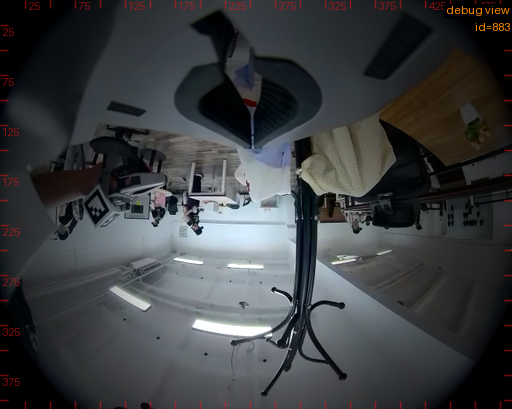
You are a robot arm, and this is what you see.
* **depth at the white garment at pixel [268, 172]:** 0.26 metres
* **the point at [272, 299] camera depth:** 2.85 metres
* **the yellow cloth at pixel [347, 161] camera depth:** 0.18 metres
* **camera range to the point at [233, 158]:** 2.22 metres
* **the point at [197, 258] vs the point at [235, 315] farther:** the point at [197, 258]
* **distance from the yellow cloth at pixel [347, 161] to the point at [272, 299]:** 3.83 metres
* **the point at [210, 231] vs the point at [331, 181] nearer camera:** the point at [331, 181]
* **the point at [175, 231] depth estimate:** 5.15 metres
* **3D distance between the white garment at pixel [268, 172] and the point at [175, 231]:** 6.42 metres
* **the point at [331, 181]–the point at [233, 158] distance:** 2.25 metres
